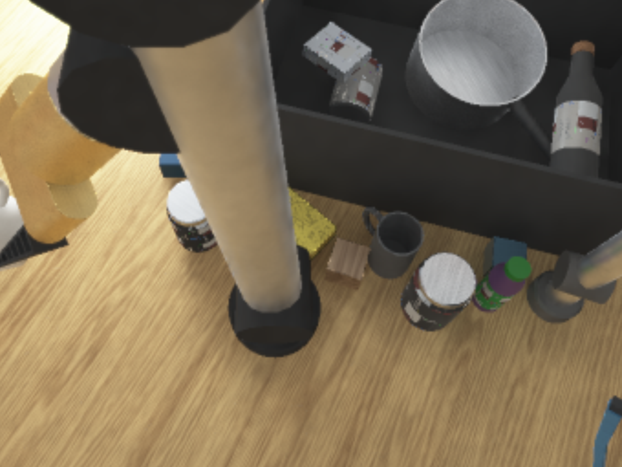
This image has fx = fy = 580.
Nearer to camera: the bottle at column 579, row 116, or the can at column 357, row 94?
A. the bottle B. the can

A. the bottle

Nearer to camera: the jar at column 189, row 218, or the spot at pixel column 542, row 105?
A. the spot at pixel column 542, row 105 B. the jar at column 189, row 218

B. the jar at column 189, row 218

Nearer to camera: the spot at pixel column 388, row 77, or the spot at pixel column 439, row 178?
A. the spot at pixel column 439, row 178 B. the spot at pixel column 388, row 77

A. the spot at pixel column 439, row 178

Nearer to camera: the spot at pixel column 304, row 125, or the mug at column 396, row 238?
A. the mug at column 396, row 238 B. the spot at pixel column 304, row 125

B. the spot at pixel column 304, row 125

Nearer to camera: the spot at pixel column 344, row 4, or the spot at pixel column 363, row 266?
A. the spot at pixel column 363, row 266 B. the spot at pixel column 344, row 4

A. the spot at pixel column 363, row 266

